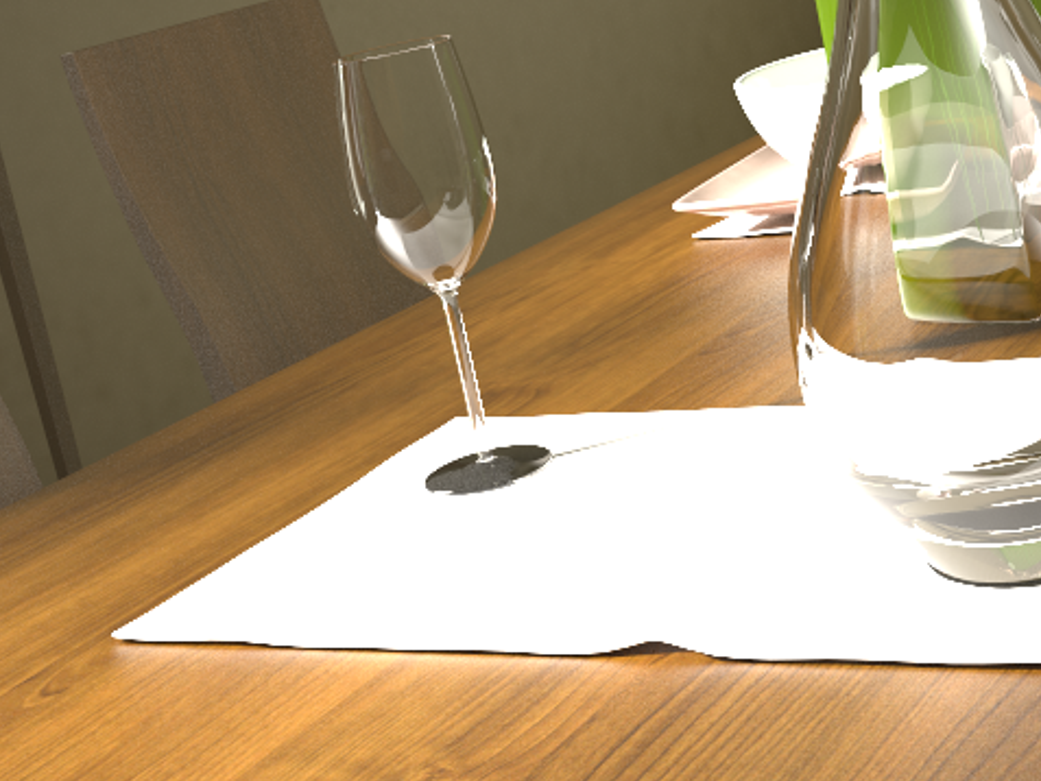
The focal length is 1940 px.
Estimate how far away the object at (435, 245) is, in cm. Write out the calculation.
Opposite edges: (391, 48), (490, 491)
Physical span: about 23.8 cm
Span in pixels = sqrt((490 - 391)^2 + (491 - 48)^2) = 454 px
Distance from the camera = focal length * physical span / span in pixels = 1940 * 23.8 / 454 = 101.7 cm
